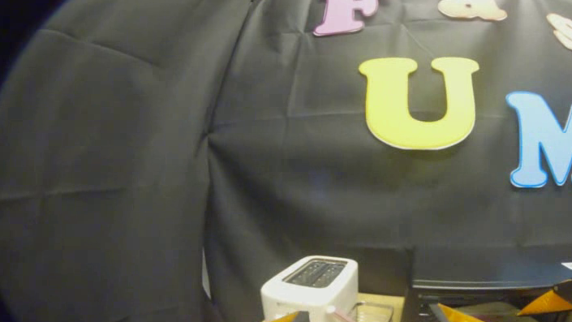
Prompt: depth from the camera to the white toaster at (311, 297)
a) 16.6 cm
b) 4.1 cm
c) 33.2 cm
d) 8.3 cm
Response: c

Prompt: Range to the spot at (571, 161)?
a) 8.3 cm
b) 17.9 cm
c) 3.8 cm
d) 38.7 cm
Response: d

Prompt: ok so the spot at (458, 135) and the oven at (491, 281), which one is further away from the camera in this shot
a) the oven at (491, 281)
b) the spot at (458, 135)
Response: b

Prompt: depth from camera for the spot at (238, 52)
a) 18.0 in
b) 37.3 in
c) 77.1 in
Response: b

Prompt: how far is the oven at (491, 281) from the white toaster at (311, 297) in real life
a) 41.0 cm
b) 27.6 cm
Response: b

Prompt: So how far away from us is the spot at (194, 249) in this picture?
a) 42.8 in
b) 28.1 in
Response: b

